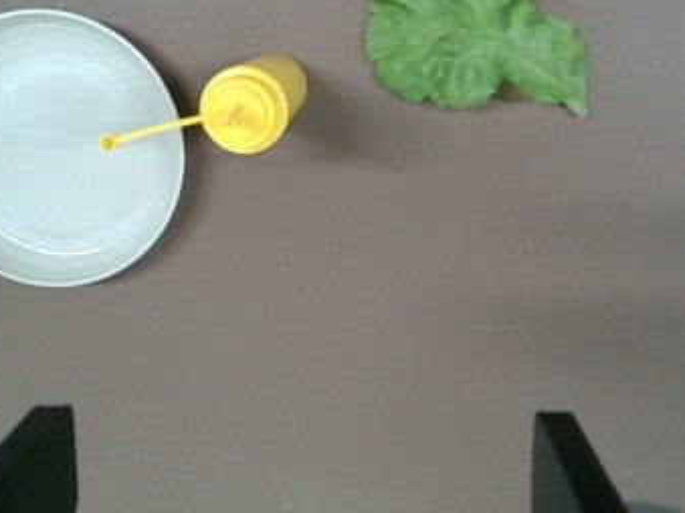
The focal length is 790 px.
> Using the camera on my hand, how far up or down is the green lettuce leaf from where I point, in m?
0.095 up
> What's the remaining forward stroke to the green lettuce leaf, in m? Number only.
0.383
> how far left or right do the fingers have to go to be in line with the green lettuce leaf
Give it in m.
0.081 right
